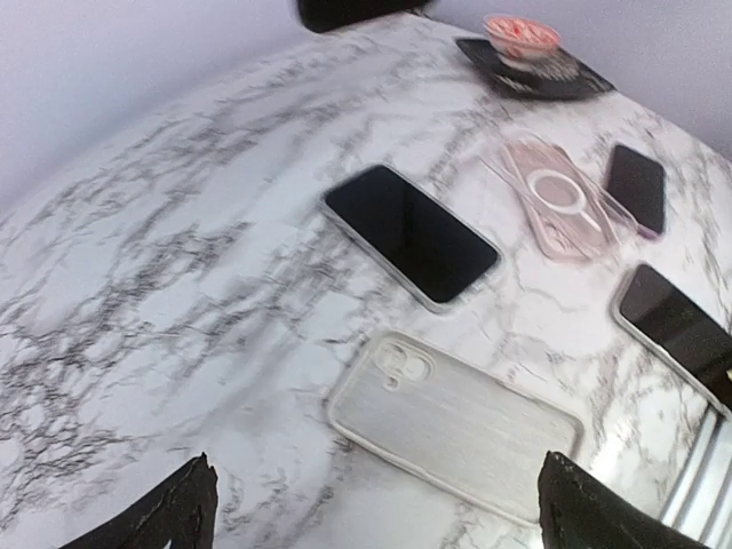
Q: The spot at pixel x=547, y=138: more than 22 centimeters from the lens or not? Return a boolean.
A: True
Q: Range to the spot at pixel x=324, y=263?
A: About 28.2 centimeters.
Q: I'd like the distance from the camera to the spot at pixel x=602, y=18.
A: About 46.0 centimeters.
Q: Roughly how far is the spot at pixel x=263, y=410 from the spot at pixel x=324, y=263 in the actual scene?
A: About 11.4 centimeters.
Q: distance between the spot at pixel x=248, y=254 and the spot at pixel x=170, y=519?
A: About 23.9 centimeters.
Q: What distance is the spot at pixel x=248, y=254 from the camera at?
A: About 28.9 centimeters.
